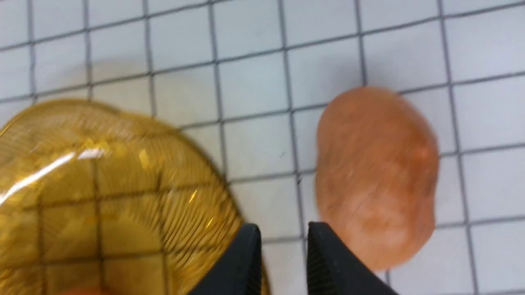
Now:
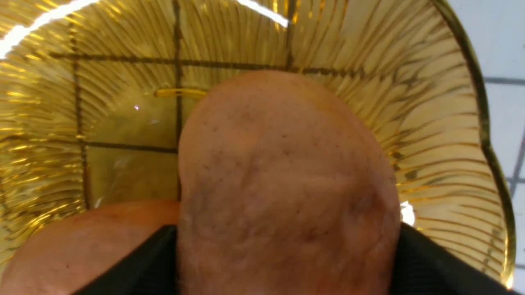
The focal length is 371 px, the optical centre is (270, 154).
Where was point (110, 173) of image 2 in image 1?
[60, 276]
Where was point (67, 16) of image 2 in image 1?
[36, 181]
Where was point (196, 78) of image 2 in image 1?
[108, 204]
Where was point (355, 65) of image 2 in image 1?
[193, 182]
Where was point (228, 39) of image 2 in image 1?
[122, 179]
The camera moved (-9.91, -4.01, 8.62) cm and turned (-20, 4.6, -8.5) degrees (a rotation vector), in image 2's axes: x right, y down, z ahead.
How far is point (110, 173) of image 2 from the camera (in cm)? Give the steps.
Match in image 1: (60, 276)
Lens distortion: small
With the camera's turn undone = (60, 276) rotated by (20, -4.6, 8.5) degrees = (21, 111)
Parallax in x = 21 − 110 = -89 px
Pixels from centre = 21 − 270 = -249 px
Depth = (focal length × move right − pixels from centre × move ahead) ÷ parallax = (371 × (-9.91) − (-249) × 8.62) ÷ (-89) = (-3676.61 − (-2146.38)) ÷ (-89) = -1530.23 ÷ (-89) = 17.2 cm
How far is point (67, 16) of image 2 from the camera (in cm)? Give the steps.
Match in image 1: (36, 181)
Lens distortion: small
With the camera's turn undone = (36, 181) rotated by (20, -4.6, 8.5) degrees = (-14, 4)
Parallax in x = -14 − 67 = -81 px
Pixels from centre = -14 − 270 = -284 px
Depth = (focal length × move right − pixels from centre × move ahead) ÷ parallax = (371 × (-9.91) − (-284) × 8.62) ÷ (-81) = (-3676.61 − (-2448.08)) ÷ (-81) = -1228.53 ÷ (-81) = 15.2 cm
